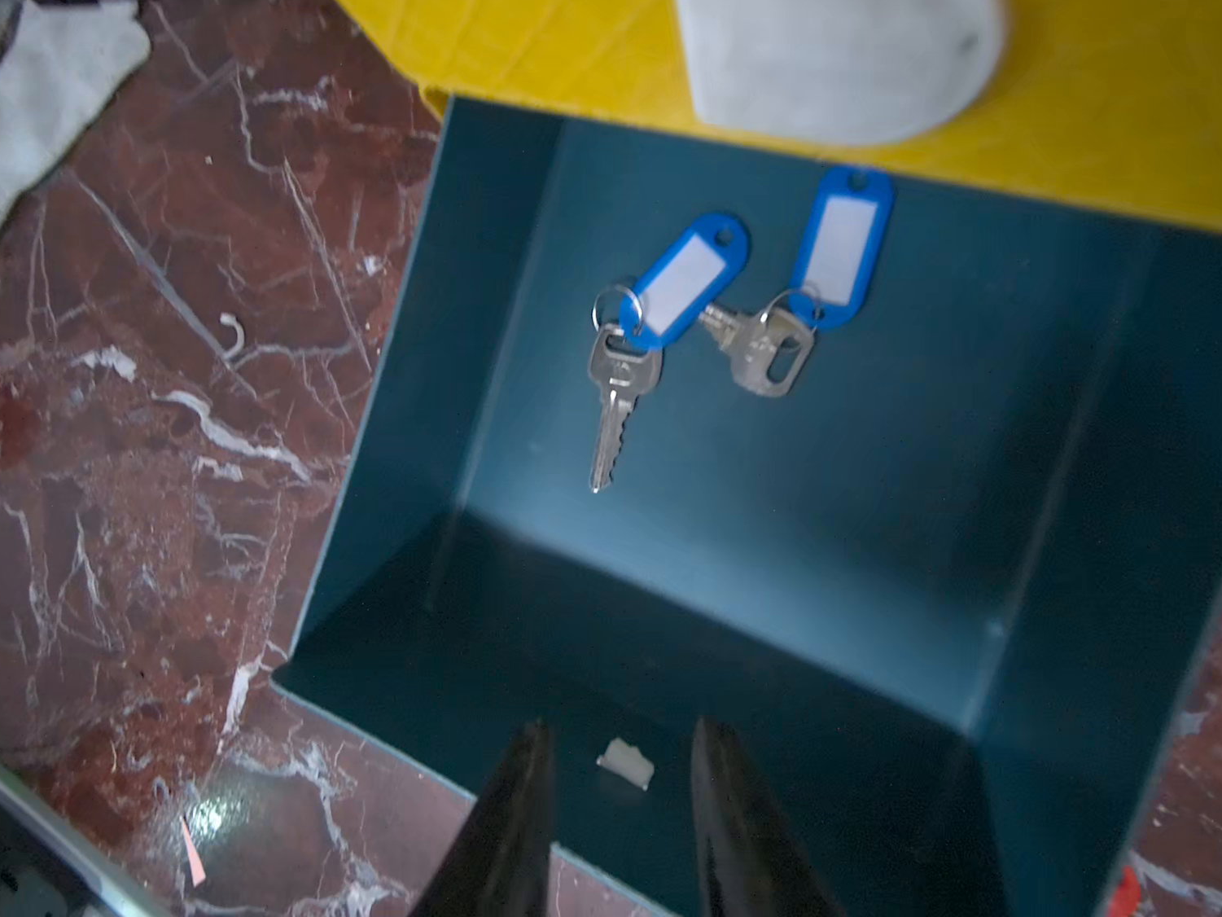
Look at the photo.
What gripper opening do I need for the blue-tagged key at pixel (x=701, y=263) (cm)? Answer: Something like 2.2 cm.
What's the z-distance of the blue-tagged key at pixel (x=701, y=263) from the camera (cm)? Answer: That's 18.5 cm.
